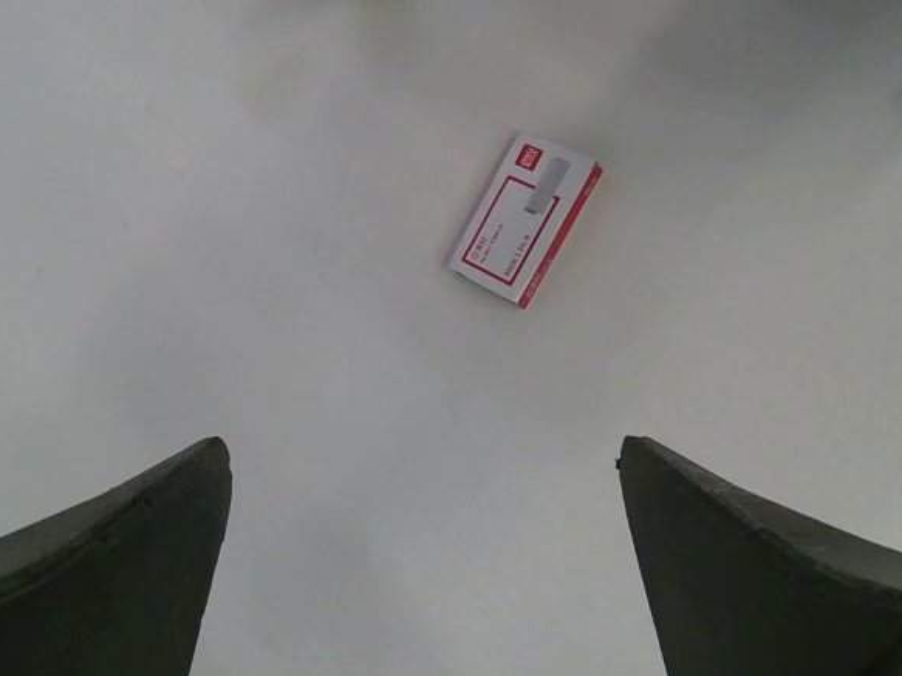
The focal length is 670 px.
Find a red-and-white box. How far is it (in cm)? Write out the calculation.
Position in the image: (545, 181)
Edges: (486, 287), (563, 147)
Apparent size = sqrt((563 - 486)^2 + (287 - 147)^2) = 160 px
Physical size: about 6.8 cm
Distance from the camera = focal length * physical size / apparent size = 670 * 6.8 / 160 = 28.5 cm
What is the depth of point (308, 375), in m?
0.331
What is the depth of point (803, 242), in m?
0.257
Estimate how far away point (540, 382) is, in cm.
28.9
